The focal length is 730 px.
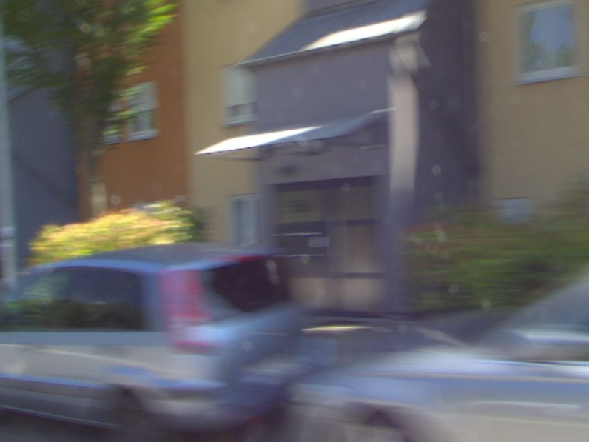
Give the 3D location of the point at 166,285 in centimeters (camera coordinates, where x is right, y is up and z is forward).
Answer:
(-90, -45, 530)

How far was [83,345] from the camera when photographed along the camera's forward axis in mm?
5704

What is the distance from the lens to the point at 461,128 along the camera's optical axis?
12.0m

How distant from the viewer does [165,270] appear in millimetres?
5417

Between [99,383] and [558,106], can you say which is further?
[558,106]

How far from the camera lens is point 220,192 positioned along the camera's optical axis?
16365 mm

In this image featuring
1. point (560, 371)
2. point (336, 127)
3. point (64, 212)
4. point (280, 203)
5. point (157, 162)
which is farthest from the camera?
point (64, 212)

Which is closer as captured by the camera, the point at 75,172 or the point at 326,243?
the point at 326,243

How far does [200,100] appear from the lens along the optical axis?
54.7 feet

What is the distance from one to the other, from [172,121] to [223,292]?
12.3 m

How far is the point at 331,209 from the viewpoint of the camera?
11308mm

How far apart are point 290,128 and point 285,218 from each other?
163 cm

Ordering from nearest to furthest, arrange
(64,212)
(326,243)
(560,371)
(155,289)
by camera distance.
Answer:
(560,371)
(155,289)
(326,243)
(64,212)

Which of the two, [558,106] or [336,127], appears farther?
[558,106]

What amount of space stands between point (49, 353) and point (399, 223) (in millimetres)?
5759

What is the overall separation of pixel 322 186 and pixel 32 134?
998 cm

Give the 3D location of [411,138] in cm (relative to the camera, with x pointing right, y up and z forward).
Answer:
(176, 118, 1074)

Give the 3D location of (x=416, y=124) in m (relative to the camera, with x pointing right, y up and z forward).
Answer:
(1.84, 1.39, 10.82)

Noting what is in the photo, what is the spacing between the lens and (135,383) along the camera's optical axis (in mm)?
5252

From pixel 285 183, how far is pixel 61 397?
21.2 feet

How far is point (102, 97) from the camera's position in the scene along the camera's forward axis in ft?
46.9

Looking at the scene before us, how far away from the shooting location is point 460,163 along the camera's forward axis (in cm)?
1198

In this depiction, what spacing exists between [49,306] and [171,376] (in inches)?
60.9
